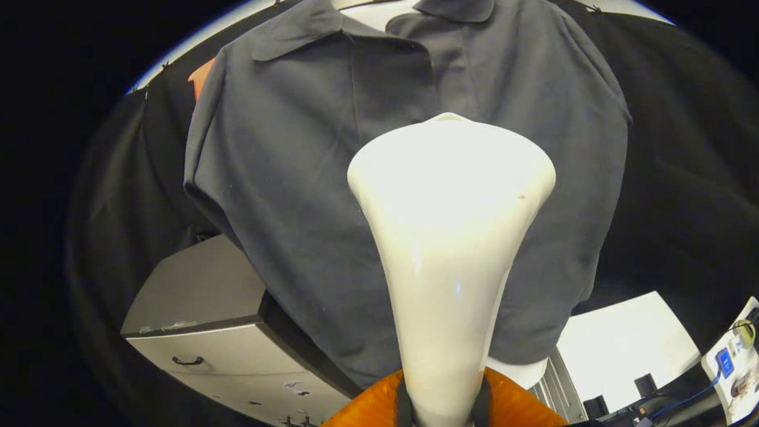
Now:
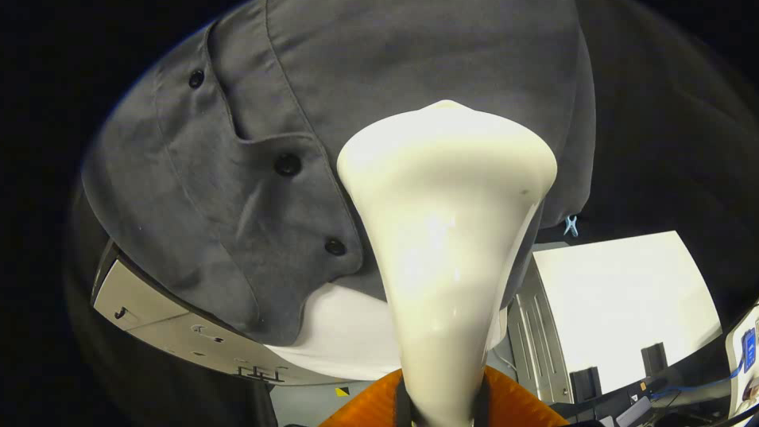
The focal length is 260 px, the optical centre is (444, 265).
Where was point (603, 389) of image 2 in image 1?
[610, 410]
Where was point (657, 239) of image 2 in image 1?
[642, 300]
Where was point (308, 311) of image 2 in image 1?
hidden
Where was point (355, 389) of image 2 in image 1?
out of view
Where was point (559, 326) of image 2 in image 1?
[570, 373]
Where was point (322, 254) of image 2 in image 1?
hidden
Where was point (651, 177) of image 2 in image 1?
[636, 247]
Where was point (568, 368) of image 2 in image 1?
[581, 400]
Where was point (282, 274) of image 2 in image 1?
hidden
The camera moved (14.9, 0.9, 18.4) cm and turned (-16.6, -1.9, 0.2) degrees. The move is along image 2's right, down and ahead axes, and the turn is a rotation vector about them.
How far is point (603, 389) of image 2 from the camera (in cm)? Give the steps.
Match in image 1: (610, 410)
Lens distortion: too large to triangulate
Estimated depth ~ 39.2 cm
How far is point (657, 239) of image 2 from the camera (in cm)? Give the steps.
Match in image 1: (642, 300)
Lens distortion: too large to triangulate
Estimated depth ~ 51.6 cm
